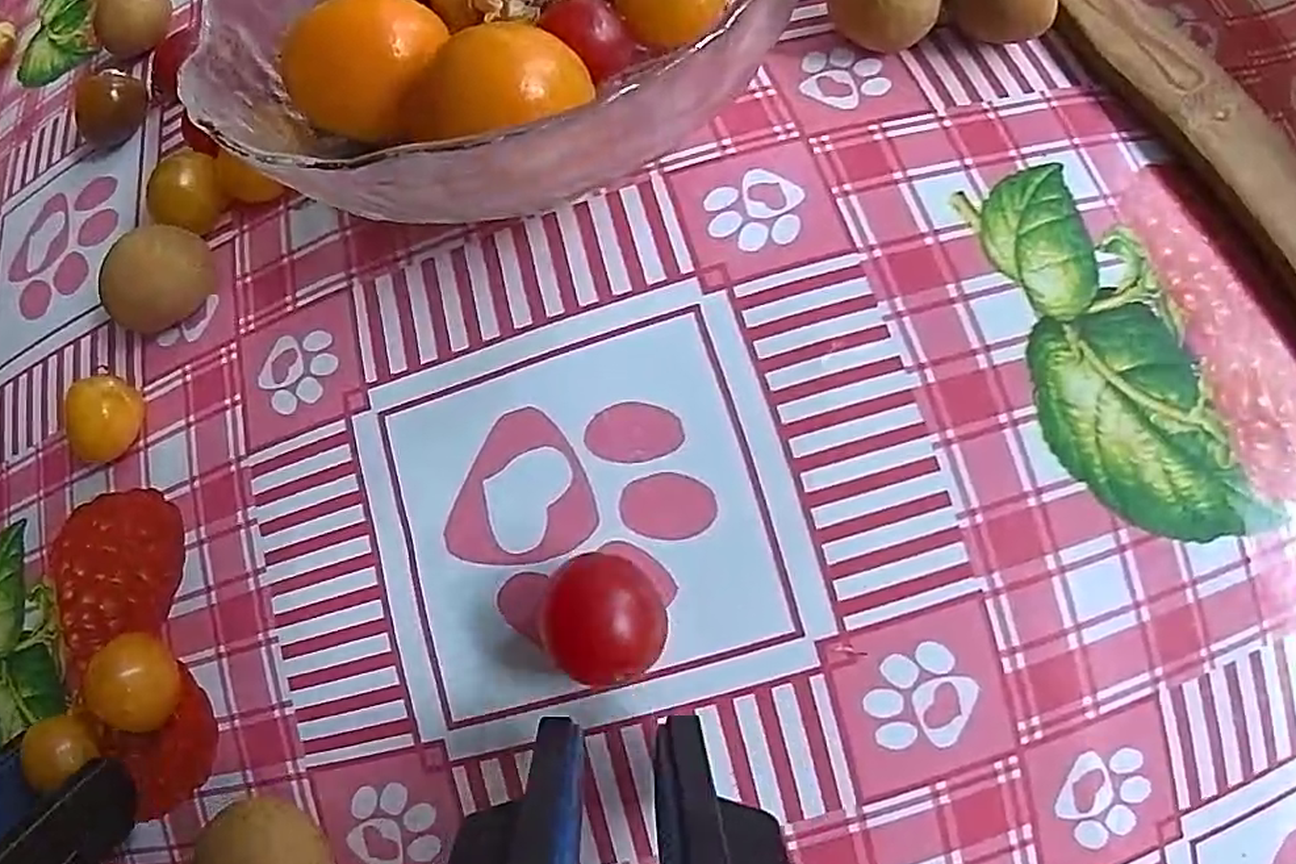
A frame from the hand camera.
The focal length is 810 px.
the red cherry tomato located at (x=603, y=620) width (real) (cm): 2
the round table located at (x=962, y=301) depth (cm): 14
